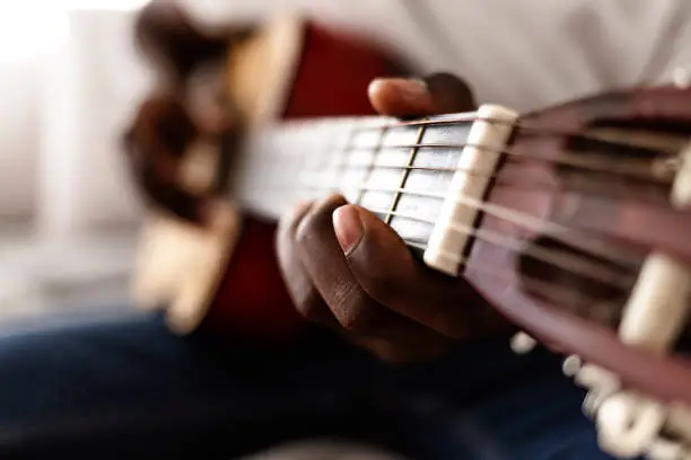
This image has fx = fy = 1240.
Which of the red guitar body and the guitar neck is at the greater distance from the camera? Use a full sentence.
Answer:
Seen from the camera, of the red guitar body and the guitar neck the further one is the red guitar body.
